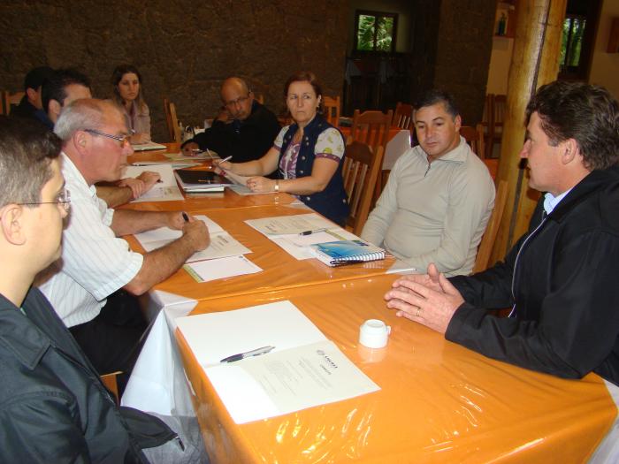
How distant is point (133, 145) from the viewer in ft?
12.1

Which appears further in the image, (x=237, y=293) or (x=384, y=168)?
(x=384, y=168)

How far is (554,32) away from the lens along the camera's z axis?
2119mm

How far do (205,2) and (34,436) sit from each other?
220 inches

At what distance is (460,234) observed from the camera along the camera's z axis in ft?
6.07

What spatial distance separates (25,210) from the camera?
29.8 inches

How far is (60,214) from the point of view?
823 mm

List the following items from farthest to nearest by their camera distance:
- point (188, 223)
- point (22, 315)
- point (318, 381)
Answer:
1. point (188, 223)
2. point (318, 381)
3. point (22, 315)

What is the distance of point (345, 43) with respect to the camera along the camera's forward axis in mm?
6238

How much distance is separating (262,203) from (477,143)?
74.6 inches

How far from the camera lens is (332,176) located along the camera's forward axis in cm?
255

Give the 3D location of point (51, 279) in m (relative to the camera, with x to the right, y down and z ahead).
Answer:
(-0.74, 0.14, 1.39)

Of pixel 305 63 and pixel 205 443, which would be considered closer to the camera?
pixel 205 443

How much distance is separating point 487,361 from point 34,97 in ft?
12.1

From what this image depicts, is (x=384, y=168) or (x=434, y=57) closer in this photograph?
(x=384, y=168)

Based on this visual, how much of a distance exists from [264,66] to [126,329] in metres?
4.85

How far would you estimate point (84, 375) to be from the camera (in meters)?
0.86

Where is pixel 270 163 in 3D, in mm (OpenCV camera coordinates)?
(-238, -412, 2949)

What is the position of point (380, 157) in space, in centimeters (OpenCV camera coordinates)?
(35, -36, 238)

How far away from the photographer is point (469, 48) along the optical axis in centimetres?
689

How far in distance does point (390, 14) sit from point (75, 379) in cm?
864

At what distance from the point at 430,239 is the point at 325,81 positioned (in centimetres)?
472

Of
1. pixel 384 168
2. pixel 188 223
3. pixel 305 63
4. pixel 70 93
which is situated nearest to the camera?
pixel 188 223
